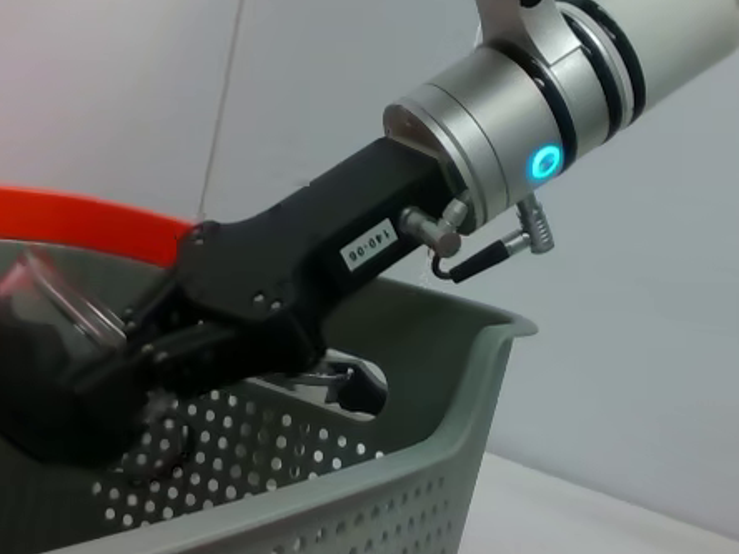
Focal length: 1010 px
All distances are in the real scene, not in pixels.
Q: I'd like to know the distance between the spot at pixel (624, 202) and the spot at pixel (611, 478). Tell me briefly.
A: Approximately 25 cm.
Q: I want to know how far the spot at pixel (456, 336) is from the camera. Tell me briefly.
A: 41 cm.
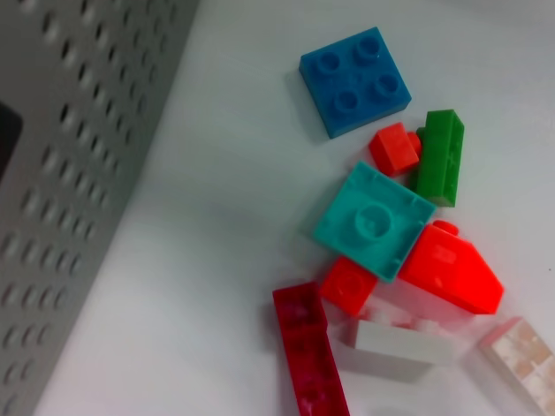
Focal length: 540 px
Q: I'd like to know the distance between the spot at pixel (42, 287) and the spot at pixel (268, 249). Tell me briefly.
A: Approximately 8 cm.
Q: I want to know how far the spot at pixel (268, 249) is from the camera. Tell me briefly.
A: 19 cm.
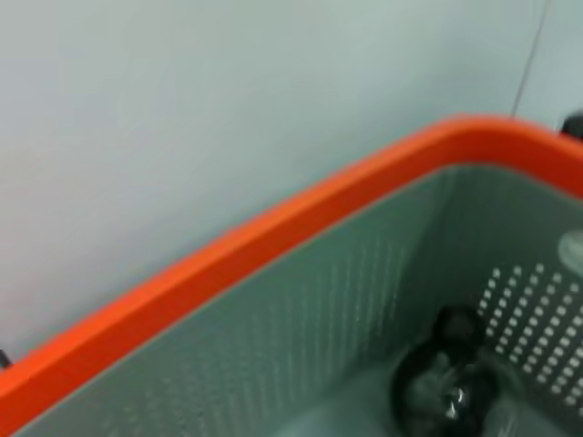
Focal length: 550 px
Q: I'd like to know the distance between the spot at pixel (456, 295) and the spot at pixel (306, 200). Tell me briefly.
A: Approximately 16 cm.
Q: I want to know how far the spot at pixel (485, 95) is from the camera. Tell me briefly.
A: 40 cm.
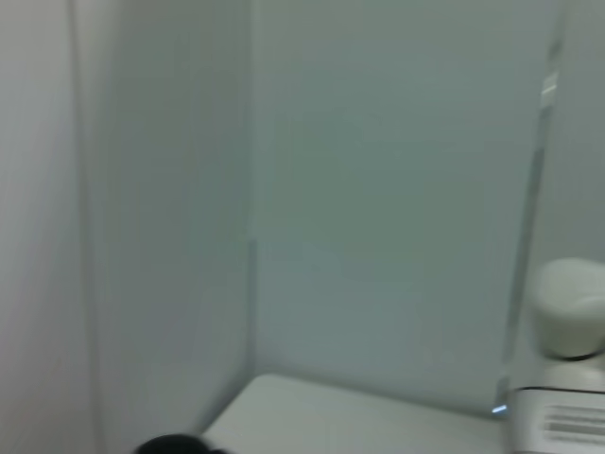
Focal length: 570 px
Q: I'd like to know the distance between the spot at pixel (81, 389) and the spot at pixel (30, 77). Tell me briefly.
A: Approximately 28 cm.
Q: I want to know how far the spot at pixel (94, 391) is from the camera. Tell me briefly.
A: 55 cm.
